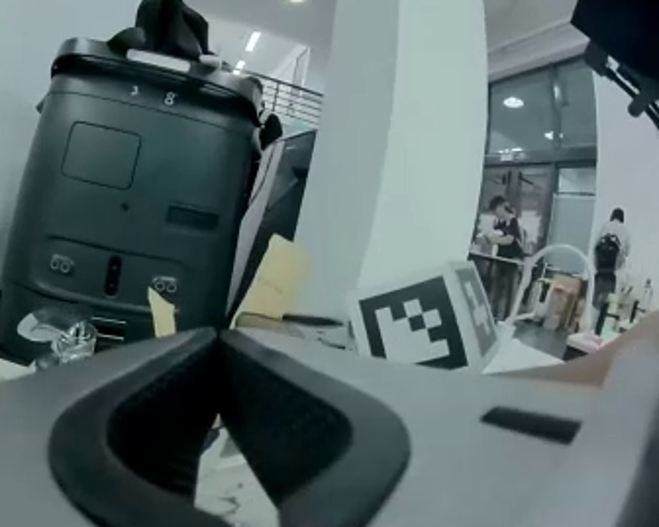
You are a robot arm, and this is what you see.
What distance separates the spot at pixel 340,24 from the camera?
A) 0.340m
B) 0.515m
B
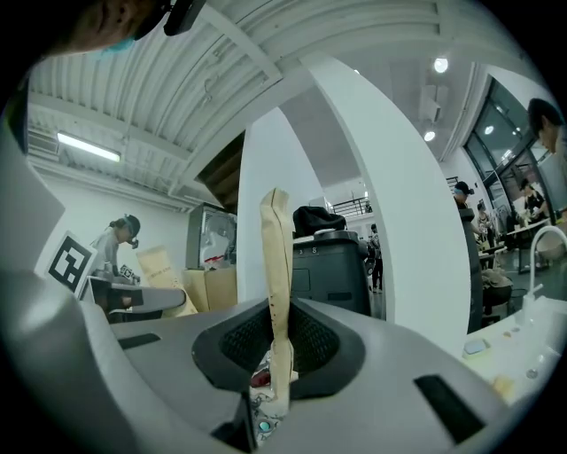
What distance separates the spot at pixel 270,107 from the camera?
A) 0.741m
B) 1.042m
B
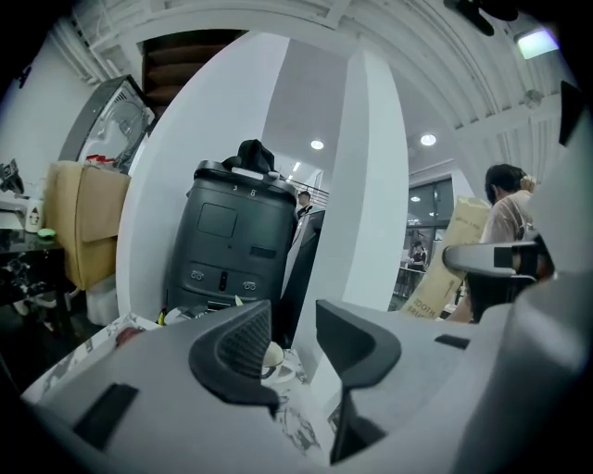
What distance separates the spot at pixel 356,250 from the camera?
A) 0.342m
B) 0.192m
A
